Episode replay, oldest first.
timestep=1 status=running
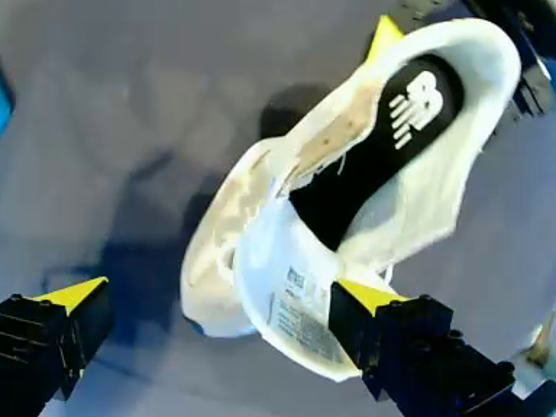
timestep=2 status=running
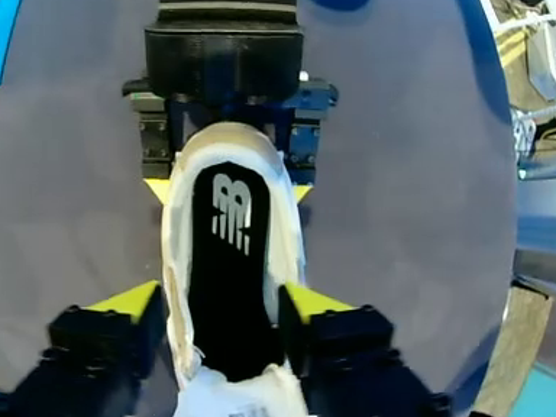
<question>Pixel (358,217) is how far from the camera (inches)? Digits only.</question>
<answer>11.2</answer>
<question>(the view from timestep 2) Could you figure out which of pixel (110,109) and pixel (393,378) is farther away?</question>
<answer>pixel (110,109)</answer>
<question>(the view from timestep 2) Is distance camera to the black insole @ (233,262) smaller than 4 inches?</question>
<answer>no</answer>
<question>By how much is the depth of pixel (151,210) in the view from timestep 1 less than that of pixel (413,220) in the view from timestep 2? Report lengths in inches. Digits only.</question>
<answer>1.9</answer>
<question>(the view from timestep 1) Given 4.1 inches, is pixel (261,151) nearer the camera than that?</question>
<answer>no</answer>
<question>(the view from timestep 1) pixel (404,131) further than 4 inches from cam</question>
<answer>yes</answer>
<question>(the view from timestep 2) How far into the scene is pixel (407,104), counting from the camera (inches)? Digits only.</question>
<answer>11.4</answer>
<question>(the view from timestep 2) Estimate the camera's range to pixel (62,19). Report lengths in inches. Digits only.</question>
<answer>8.7</answer>
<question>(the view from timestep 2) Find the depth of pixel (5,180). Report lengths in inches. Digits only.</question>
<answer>8.7</answer>
